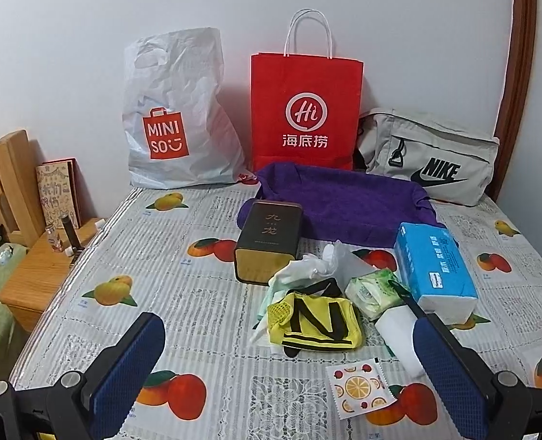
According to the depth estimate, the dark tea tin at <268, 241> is 0.382 m from the camera.
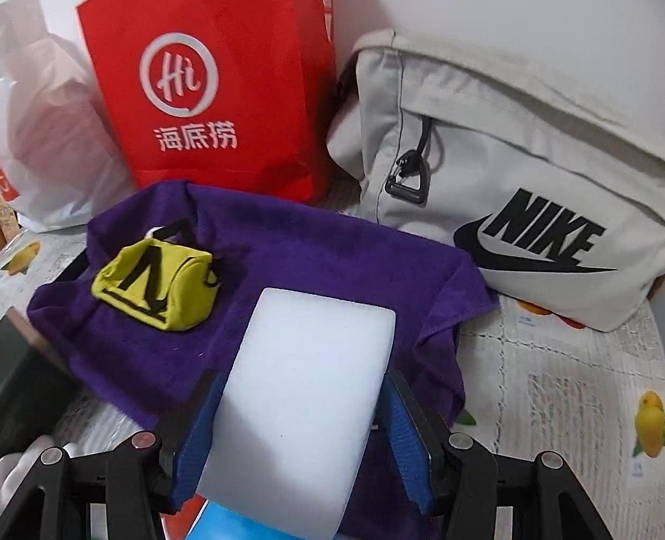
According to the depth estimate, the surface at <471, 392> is 0.198 m from the camera.
